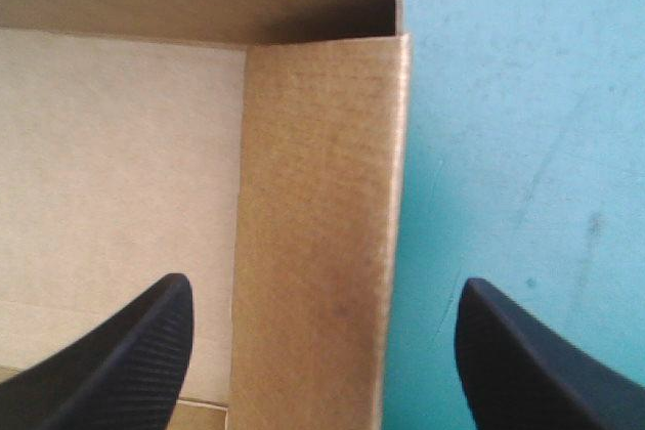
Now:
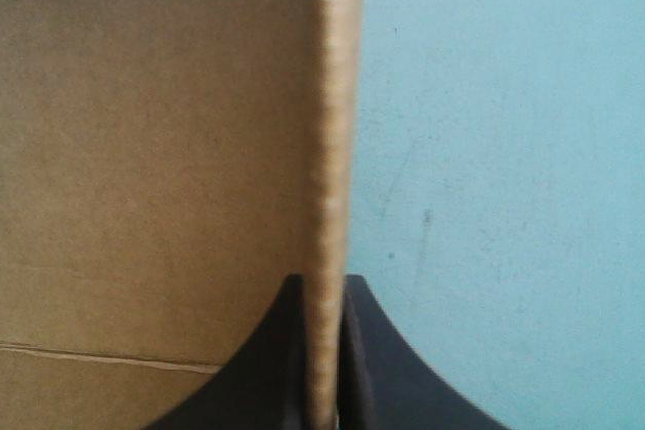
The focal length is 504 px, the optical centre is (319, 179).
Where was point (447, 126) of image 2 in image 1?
[644, 68]
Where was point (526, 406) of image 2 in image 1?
out of view
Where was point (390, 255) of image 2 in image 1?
[529, 281]
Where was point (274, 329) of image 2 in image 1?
on the gripper
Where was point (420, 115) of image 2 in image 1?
[595, 50]
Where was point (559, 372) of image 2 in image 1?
out of view
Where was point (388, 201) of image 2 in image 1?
[530, 198]
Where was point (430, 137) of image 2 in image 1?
[611, 90]
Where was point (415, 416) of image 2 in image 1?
on the gripper
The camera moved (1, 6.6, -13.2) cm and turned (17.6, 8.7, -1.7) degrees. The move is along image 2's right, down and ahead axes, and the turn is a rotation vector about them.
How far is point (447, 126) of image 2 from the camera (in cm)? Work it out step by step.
In image 1: (644, 68)
Lens distortion: small
Without the rotation = (644, 68) rotated by (-17.6, -8.7, 1.7) degrees = (541, 235)
Shift in y = 235 - 126 = 109 px
Pixels from centre = 235 - 179 = 56 px
Depth = (focal length * move down - pixels from centre * move ahead) / shift = (504 * 6.6 - 56 * (-13.2)) / 109 = (3326.4 - (-739.2)) / 109 = 4065.6 / 109 = 37.3 cm
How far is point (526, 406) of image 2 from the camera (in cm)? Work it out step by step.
In image 1: out of view, so can't triangulate
Estimated depth ~ 33.0 cm
